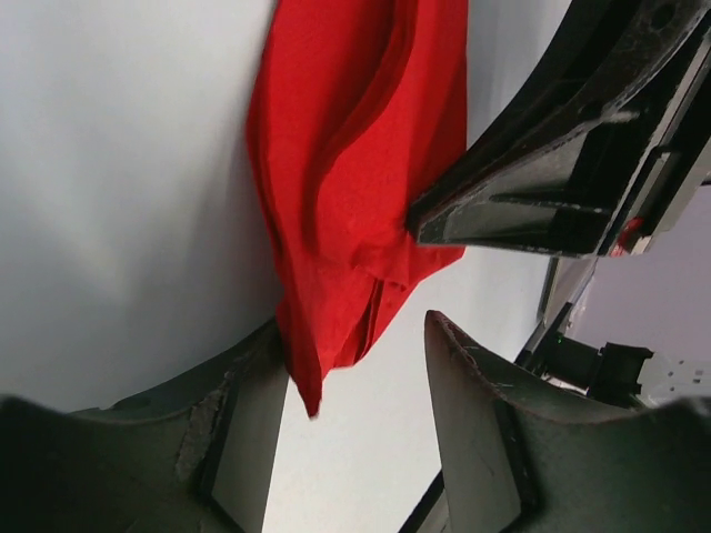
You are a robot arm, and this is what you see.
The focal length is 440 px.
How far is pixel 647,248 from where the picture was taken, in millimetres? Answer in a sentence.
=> The distance from the camera to pixel 647,248 is 190 mm.
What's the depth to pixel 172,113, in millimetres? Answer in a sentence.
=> Pixel 172,113 has a depth from the camera of 109 mm.
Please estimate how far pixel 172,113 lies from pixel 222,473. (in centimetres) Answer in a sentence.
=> As the crow flies, pixel 172,113 to pixel 222,473 is 8.6 cm.
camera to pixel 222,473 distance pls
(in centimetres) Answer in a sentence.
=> In this image, the depth of pixel 222,473 is roughly 7.9 cm.
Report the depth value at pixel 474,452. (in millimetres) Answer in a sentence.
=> Looking through the camera, pixel 474,452 is about 87 mm away.
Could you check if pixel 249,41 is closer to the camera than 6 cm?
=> nope
